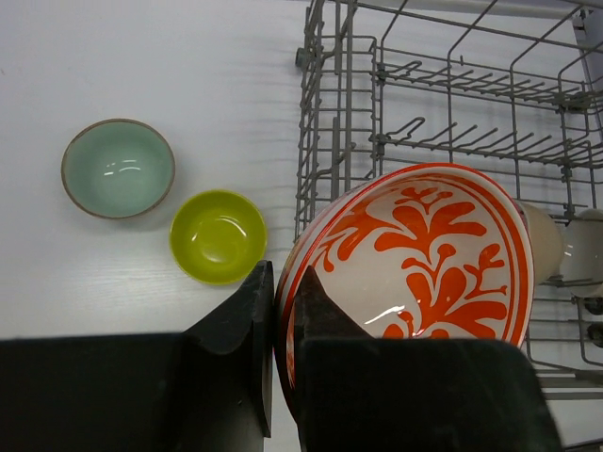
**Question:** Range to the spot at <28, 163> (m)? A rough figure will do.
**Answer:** 0.45 m

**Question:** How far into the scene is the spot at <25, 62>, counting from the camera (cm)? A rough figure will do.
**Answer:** 47 cm

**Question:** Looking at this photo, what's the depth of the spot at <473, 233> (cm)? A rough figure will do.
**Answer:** 16 cm

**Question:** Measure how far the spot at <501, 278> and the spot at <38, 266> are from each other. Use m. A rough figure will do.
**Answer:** 0.49 m

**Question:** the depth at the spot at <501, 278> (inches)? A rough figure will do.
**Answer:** 6 in

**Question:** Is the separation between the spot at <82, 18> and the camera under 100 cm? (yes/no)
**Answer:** Yes

